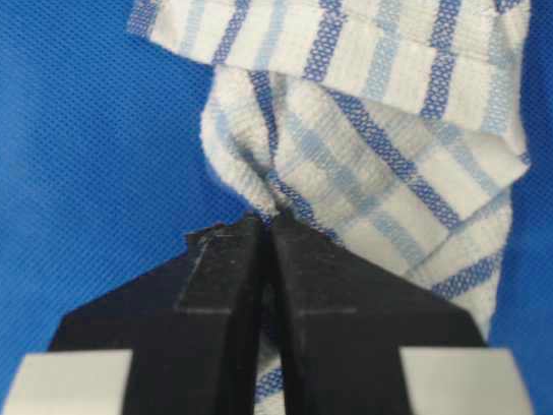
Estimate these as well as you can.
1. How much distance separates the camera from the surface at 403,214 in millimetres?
163
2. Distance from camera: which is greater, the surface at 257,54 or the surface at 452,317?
surface at 257,54
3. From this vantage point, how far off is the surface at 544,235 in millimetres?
162
